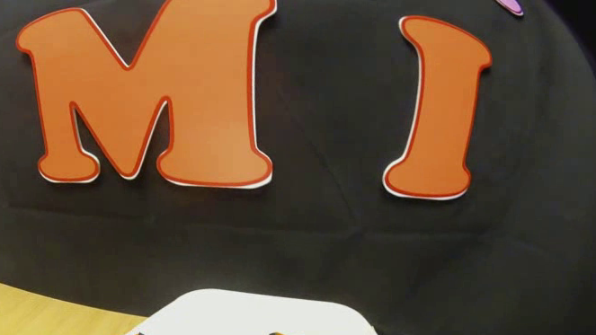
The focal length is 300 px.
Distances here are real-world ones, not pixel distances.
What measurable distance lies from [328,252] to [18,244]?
1.860ft

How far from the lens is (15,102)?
0.25 metres

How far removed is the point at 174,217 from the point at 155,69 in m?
0.22

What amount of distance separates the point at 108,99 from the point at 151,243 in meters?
0.25

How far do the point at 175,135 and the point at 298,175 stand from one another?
15.4 centimetres

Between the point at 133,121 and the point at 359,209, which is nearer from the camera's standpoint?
the point at 133,121

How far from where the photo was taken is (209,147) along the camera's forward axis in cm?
31.9

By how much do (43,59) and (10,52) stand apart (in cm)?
8.3

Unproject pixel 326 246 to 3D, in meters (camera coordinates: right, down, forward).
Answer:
(0.045, 0.123, 0.393)

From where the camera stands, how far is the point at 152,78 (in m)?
0.28

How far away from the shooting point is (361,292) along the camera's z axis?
0.43 metres

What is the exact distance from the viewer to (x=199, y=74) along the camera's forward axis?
28.9cm

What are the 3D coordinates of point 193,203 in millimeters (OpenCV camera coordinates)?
(-135, 52, 353)

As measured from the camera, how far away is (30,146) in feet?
0.92

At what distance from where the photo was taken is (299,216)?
373 mm

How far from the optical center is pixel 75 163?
0.980ft

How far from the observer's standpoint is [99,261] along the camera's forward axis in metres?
0.36

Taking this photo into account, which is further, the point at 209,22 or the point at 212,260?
the point at 212,260

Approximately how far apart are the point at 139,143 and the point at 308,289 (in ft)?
1.14

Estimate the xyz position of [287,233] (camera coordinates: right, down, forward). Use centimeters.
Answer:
(-1.3, 10.1, 38.0)
